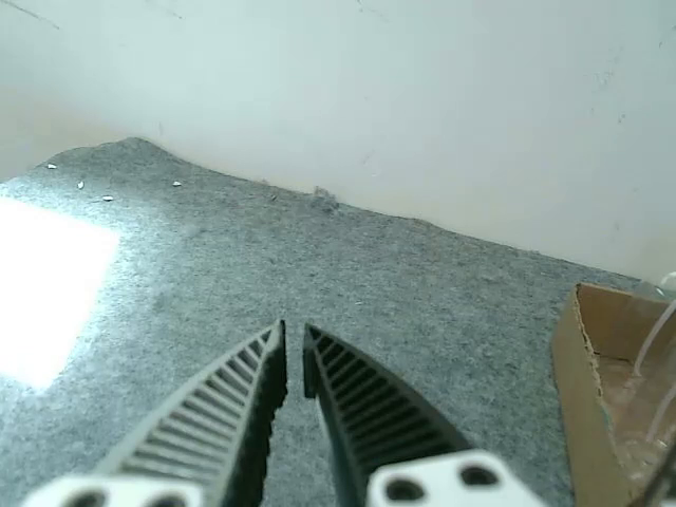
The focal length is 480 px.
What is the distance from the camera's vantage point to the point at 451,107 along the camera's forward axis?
1.430 feet

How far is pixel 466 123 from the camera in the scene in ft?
1.44

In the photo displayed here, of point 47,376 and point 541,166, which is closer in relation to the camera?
point 47,376

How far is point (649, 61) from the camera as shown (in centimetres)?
35.5

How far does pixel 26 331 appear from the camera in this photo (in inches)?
12.66

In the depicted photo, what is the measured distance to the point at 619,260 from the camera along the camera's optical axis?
0.45m

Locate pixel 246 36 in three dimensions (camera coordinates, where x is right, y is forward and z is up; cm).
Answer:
(-9.1, 48.5, 22.4)

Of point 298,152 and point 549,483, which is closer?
point 549,483

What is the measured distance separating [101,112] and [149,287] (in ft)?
1.17

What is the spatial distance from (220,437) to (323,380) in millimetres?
26

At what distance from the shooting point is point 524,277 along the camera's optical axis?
0.45m

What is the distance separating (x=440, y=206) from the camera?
1.629 feet

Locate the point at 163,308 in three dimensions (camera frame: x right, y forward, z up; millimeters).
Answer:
(-133, 365, -39)

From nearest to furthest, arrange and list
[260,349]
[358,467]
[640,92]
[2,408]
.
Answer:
[358,467], [260,349], [2,408], [640,92]

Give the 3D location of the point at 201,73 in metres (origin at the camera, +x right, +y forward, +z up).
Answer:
(-0.151, 0.533, 0.205)

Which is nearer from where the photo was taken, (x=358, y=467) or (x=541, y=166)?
(x=358, y=467)

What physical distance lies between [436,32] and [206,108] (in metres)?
0.28

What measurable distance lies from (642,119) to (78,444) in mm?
453

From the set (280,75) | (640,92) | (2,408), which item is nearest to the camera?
(2,408)

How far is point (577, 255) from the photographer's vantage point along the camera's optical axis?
46.7cm

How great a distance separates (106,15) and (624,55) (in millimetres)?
526

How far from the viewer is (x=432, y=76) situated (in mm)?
428

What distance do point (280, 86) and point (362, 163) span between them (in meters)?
0.12
